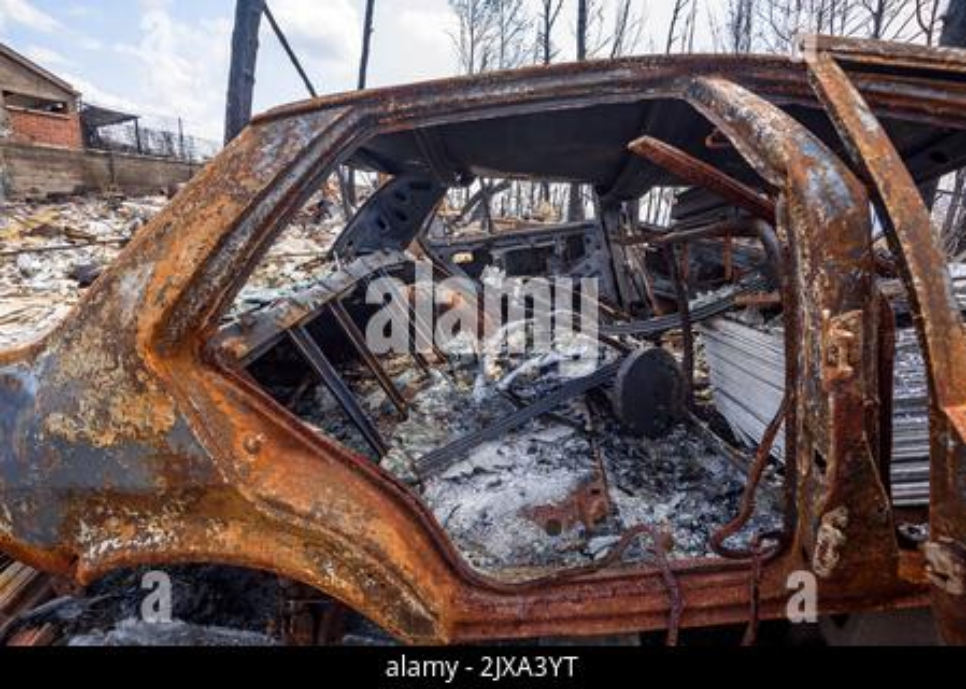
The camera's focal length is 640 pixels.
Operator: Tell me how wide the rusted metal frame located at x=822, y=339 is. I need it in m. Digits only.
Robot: 0.2
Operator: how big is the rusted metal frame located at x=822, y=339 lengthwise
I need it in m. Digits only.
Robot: 1.0
